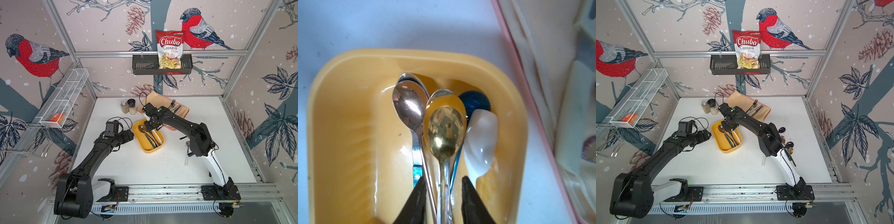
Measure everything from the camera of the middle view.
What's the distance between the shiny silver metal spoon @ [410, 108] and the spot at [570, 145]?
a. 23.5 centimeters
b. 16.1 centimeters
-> b
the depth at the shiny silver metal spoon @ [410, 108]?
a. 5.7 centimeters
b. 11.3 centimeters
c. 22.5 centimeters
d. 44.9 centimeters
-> b
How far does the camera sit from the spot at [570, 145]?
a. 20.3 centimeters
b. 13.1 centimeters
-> b
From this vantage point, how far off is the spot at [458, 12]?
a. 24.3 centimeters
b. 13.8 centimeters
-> b
